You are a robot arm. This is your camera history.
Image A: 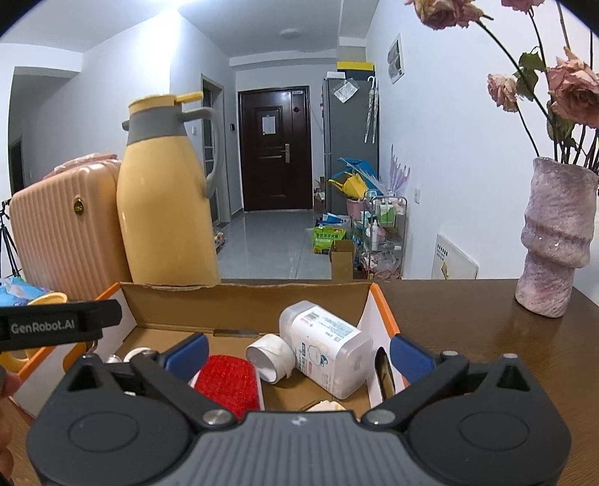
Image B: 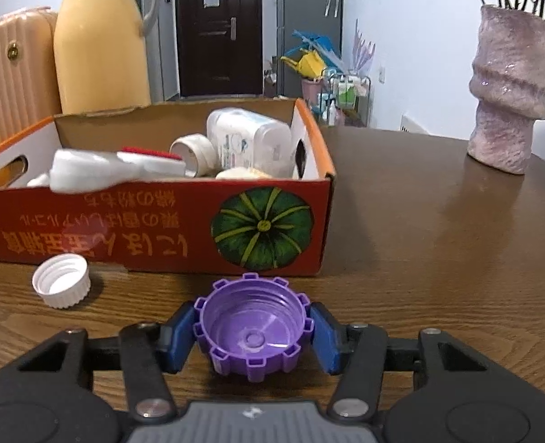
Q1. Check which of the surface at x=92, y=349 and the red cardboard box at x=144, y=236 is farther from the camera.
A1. the red cardboard box at x=144, y=236

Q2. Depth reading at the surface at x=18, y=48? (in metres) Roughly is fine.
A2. 0.3 m

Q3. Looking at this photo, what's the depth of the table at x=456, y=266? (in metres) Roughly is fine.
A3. 0.2 m

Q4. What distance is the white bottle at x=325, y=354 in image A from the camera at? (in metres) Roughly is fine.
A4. 0.2 m

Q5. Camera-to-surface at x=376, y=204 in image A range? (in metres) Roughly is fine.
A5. 1.8 m

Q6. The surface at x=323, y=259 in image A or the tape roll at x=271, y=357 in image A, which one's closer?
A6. the tape roll at x=271, y=357 in image A

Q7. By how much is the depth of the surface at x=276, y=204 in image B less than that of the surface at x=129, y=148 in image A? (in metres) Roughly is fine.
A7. 0.1 m

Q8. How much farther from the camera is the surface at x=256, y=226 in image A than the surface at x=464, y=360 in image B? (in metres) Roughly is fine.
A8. 3.8 m

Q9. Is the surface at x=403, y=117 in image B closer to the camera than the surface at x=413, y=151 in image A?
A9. yes

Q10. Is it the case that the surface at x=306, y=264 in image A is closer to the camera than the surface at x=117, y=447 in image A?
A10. no

